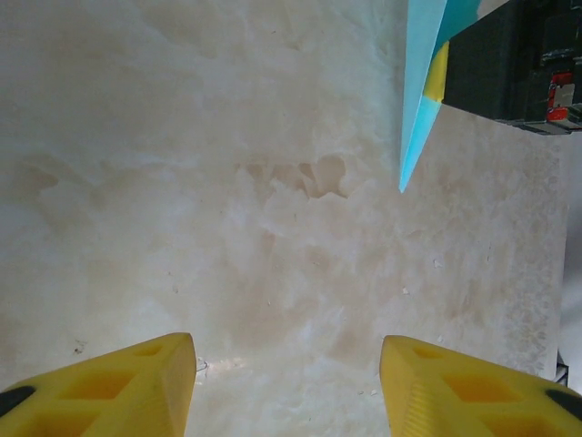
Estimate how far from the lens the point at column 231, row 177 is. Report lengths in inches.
Approximately 7.1 inches.
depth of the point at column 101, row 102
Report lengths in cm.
Approximately 14.1 centimeters.
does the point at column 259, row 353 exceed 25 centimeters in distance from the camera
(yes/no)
No.
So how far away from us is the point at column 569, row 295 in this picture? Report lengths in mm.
Approximately 647 millimeters.
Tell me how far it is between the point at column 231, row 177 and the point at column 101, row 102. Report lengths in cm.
Approximately 6.6 centimeters.
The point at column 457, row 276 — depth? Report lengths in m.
Approximately 0.348 meters.
